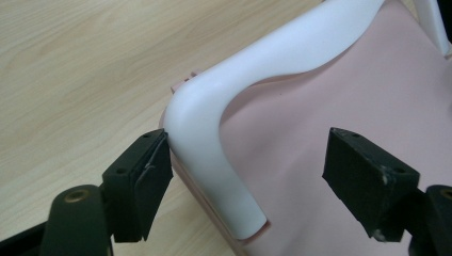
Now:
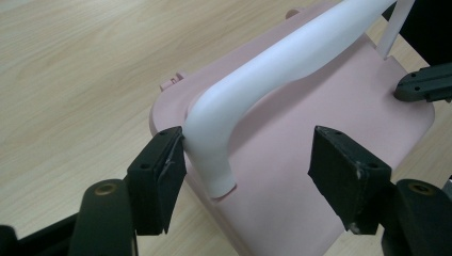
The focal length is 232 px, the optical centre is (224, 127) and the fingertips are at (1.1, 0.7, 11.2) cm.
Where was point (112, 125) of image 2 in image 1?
[114, 124]
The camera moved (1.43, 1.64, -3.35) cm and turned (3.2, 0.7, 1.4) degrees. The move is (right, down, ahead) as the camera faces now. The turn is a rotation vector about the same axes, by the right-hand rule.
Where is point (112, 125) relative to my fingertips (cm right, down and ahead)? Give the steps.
Same point in image 1: (114, 124)
Lens distortion: small
Corrected for the turn = (114, 124) rotated by (-3.2, -0.7, -1.4) degrees = (110, 140)
Shift in y = 140 - 125 = 15 px
Pixels from centre = 140 - 127 = 13 px
Depth = (focal length × move down - pixels from centre × move ahead) / shift = (232 × 1.64 - 13 × (-3.35)) / 15 = (380.48 - (-43.55)) / 15 = 424.03 / 15 = 28.3 cm
Right of the camera = (x - centre x) × depth / focal length = (112 - 224) × 28.3 / 232 = -13.7 cm
Down from the camera = (y - centre y) × depth / focal length = (125 - 127) × 28.3 / 232 = -0.2 cm
From the fingertips = (right, down, depth) - fingertips = (-13.7, -0.2, 28.3) - (1.1, 0.7, 11.2) = (-14.8, -0.9, 17.1) cm
Is that point where the fingertips would close? no
